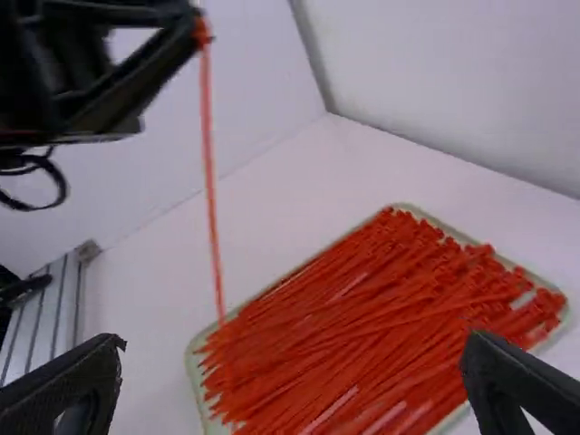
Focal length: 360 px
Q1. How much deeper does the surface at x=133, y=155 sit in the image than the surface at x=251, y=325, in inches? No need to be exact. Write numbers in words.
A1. Eleven inches

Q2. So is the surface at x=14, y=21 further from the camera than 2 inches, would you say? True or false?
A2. True

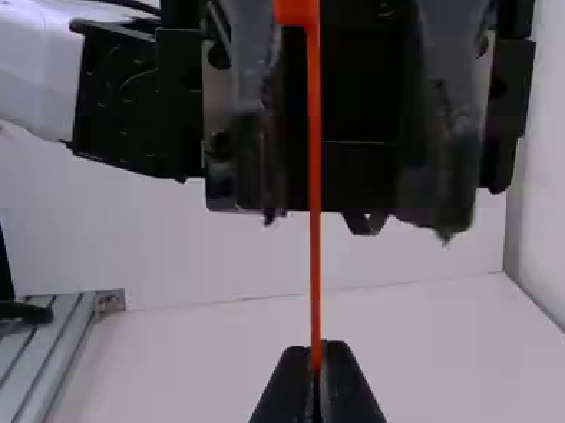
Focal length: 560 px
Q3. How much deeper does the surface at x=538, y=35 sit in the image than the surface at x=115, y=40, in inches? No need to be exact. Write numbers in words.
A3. Twenty-two inches

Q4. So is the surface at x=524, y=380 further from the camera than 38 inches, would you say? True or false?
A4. False

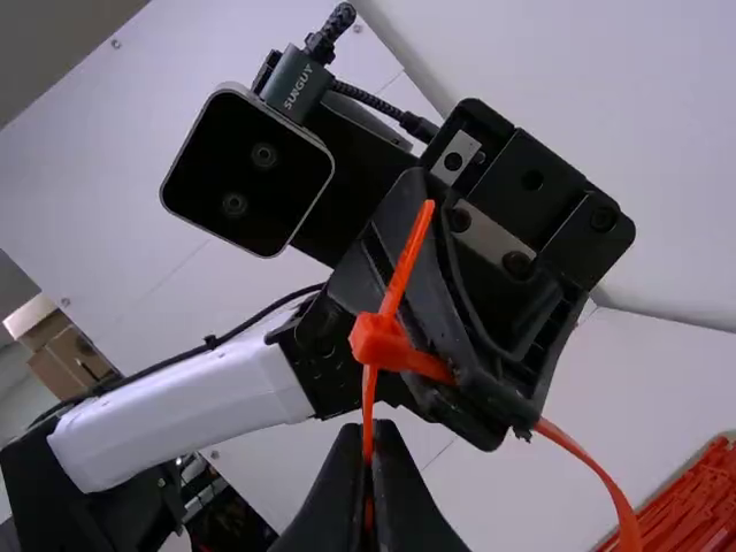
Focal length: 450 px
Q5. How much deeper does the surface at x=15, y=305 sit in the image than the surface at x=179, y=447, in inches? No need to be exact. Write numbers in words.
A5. One hundred six inches

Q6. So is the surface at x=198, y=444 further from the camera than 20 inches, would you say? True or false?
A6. False

